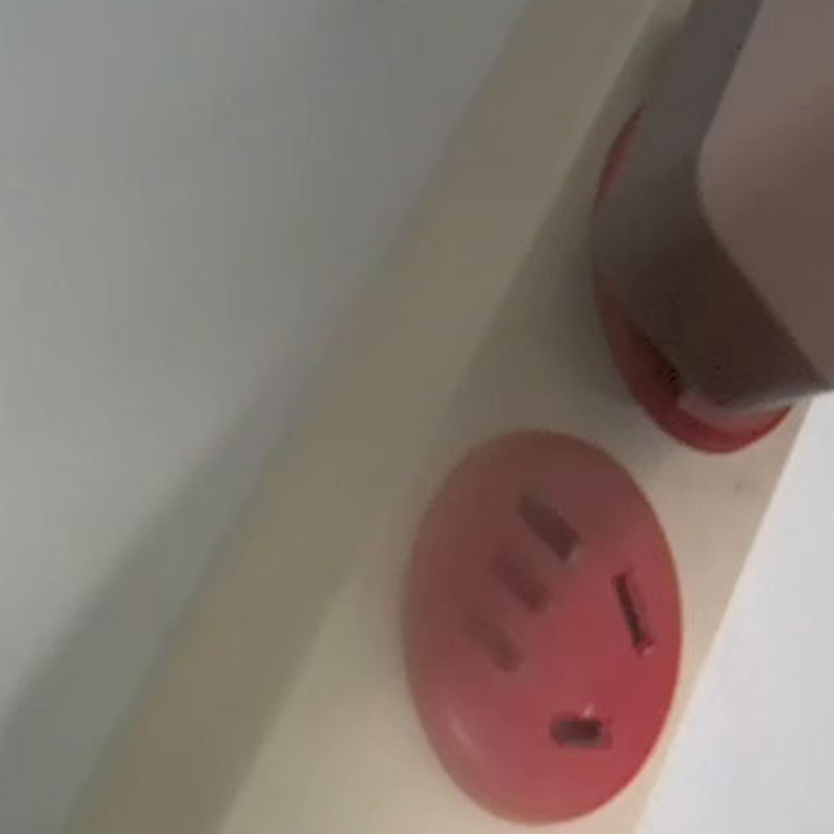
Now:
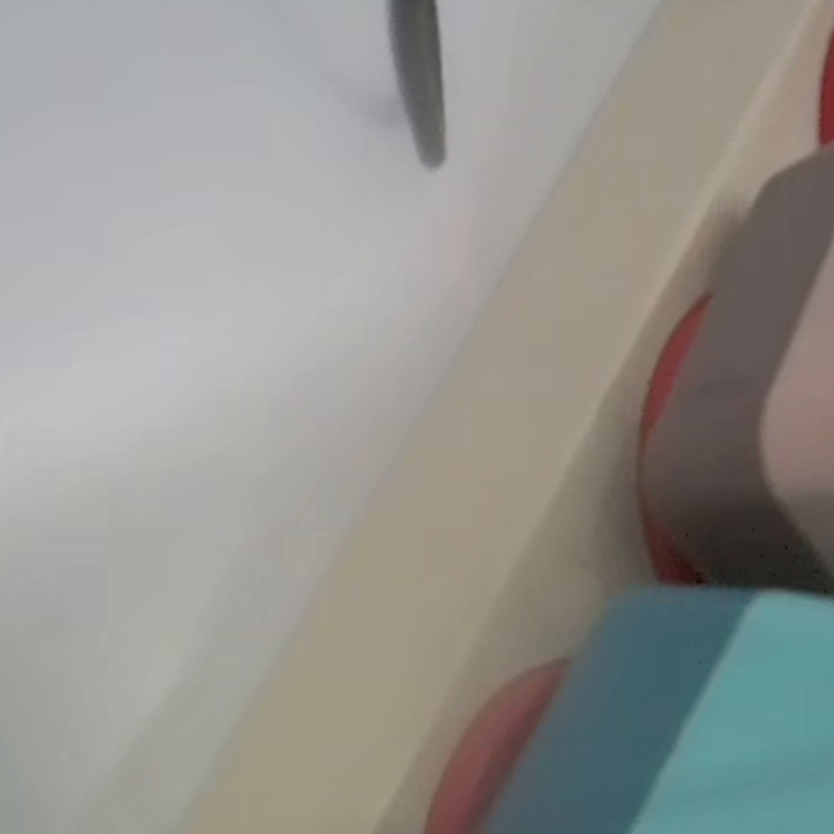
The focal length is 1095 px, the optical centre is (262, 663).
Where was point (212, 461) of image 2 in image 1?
[195, 281]
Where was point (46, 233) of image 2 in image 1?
[33, 58]
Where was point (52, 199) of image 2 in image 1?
[38, 26]
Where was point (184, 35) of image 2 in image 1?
out of view
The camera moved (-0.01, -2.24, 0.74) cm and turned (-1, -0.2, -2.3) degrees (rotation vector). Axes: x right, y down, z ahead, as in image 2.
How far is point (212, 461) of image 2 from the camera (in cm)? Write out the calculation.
In image 1: (195, 281)
Lens distortion: small, but non-square pixels can throw off triangulation
Depth ≈ 11.2 cm
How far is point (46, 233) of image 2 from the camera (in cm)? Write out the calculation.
In image 1: (33, 58)
Lens distortion: small, but non-square pixels can throw off triangulation
Depth ≈ 10.1 cm
